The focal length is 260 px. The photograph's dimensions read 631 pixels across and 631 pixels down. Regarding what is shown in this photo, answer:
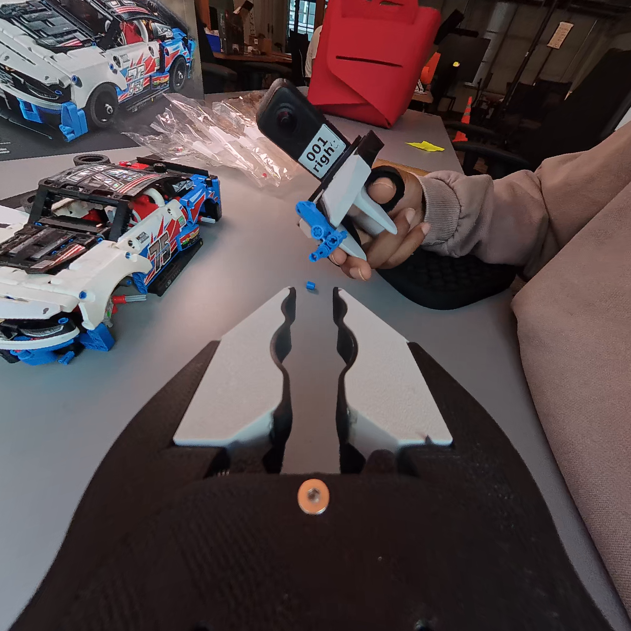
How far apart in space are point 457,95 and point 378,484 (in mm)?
7012

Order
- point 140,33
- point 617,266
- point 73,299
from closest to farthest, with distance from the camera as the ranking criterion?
point 73,299 → point 617,266 → point 140,33

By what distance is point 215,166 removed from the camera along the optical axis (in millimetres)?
475

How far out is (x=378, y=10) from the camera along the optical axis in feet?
2.25

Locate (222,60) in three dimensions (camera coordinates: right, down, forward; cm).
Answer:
(-78.2, -213.8, 222.1)

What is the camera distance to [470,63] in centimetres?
467.1

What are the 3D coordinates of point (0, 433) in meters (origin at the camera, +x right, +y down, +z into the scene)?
(-0.177, 0.066, 0.149)

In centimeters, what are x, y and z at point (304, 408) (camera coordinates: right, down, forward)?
(-0.8, 6.5, 18.6)

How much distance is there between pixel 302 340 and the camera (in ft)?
0.75

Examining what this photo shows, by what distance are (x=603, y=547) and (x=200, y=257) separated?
0.37 metres

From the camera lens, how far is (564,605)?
4.1 centimetres

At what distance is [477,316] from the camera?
289 mm

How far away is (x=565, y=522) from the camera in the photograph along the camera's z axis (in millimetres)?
159

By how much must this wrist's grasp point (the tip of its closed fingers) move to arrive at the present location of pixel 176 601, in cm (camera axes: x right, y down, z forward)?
(-2.0, 5.6, -11.4)

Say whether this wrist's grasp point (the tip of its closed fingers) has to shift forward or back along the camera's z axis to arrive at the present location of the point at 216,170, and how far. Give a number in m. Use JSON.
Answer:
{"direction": "forward", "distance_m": 0.323}

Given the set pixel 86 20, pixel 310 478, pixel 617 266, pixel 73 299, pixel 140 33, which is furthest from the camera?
pixel 140 33

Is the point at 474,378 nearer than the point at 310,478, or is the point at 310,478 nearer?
the point at 310,478

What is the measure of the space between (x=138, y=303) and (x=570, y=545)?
0.34 m

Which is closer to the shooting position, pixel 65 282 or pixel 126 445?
pixel 126 445

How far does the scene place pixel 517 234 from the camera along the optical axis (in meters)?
0.32

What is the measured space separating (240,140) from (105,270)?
0.38 metres

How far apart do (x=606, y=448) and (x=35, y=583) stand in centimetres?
30.1

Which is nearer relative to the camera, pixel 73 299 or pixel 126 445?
pixel 126 445

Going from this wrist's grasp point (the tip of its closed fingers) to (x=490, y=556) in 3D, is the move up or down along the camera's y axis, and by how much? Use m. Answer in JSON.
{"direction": "down", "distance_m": 0.054}

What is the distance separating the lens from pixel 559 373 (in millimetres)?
203

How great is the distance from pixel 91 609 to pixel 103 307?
7.44 inches

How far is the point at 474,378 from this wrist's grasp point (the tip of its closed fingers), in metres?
0.17
